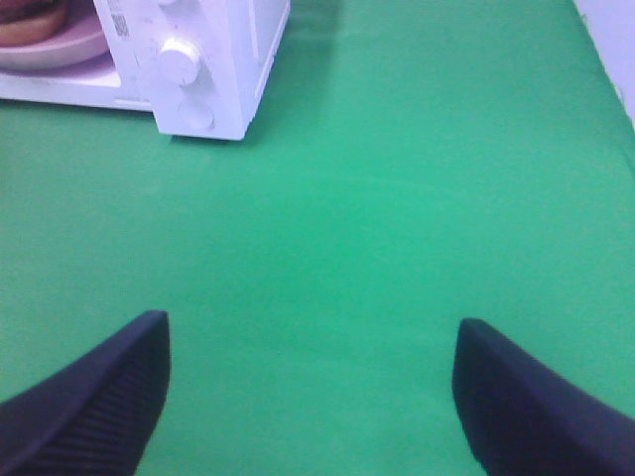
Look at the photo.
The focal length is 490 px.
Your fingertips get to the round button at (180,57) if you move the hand 113 mm left, 50 mm up and 362 mm forward.
